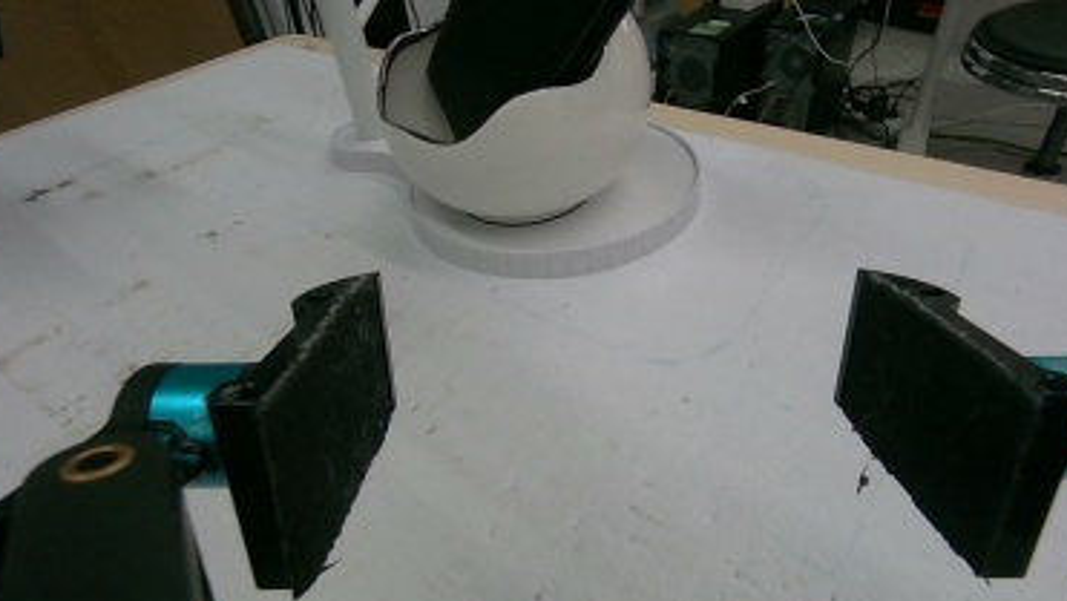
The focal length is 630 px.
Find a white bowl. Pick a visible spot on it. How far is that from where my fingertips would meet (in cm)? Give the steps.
Where the fingertips would meet: at (615, 380), depth ≈ 11.2 cm
White bowl: at (542, 156), depth ≈ 27.1 cm
Ahead = object depth - fingertip depth = 27.1 - 11.2 = 15.9 cm
Right of the fingertips ≈ -1.9 cm
Down from the fingertips ≈ -8.8 cm
Distance = sqrt(ahead^2 + right^2 + down^2) = sqrt(15.9^2 + (-1.9)^2 + (-8.8)^2) = 18.3 cm
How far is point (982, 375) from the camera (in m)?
0.081
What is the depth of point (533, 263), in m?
0.305
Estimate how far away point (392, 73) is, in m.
0.314
